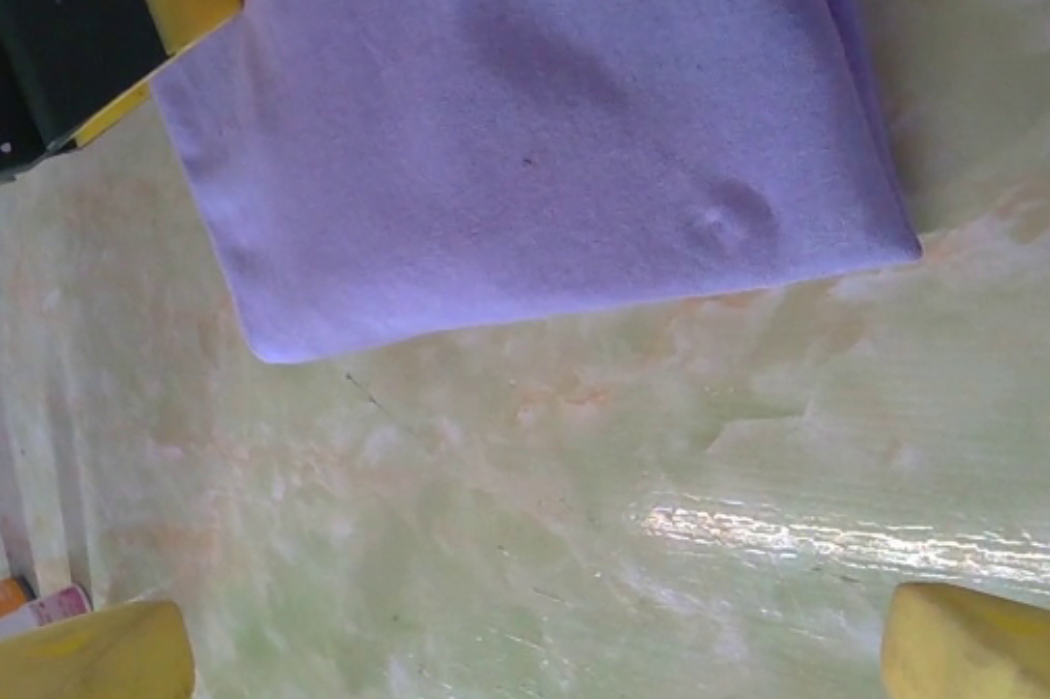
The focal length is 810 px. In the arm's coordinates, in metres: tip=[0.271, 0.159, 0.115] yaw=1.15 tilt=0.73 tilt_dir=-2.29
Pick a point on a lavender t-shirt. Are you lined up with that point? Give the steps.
Lavender t-shirt: at (515, 65)
Where the gripper would land if lowered straight down: (850, 395)
Error right in the image ≈ -0.065 m
Error up in the image ≈ 0.069 m
Image right, in the arm's axes = (cos(yaw), sin(yaw)) = (cos(1.15), sin(1.15)) = (0.408, 0.913)
Image up, in the arm's axes = (-sin(yaw), cos(yaw)) = (-0.913, 0.408)
Move = error right · image right + error up · image up = -0.065 · (0.408, 0.913) + 0.069 · (-0.913, 0.408) = (-0.090, -0.031) m
Target = tip + move = (0.271, 0.159) + (-0.090, -0.031) = (0.181, 0.128) m
Distance to move = √((-0.090)² + (-0.031)²) = 0.095 m
Lined up (within 0.02 m)? 0.095 ≥ 0.02, so no
